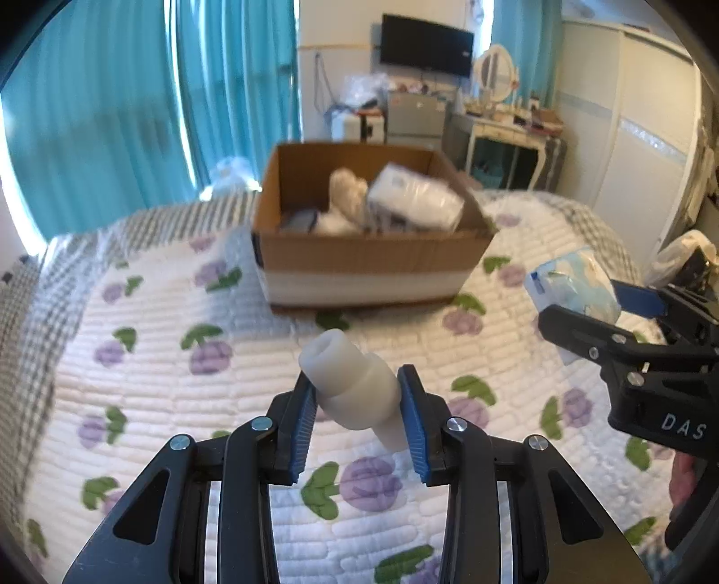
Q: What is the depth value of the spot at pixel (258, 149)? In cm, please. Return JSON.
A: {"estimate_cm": 176.6}
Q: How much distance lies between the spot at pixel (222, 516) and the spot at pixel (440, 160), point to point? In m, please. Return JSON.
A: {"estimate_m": 0.391}
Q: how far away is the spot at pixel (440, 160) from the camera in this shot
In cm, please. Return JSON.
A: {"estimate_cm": 32.2}
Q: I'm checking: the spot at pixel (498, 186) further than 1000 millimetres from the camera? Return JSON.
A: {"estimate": true}
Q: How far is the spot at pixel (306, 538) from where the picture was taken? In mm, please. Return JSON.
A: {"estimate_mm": 142}
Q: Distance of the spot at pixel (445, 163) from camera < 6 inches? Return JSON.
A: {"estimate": false}
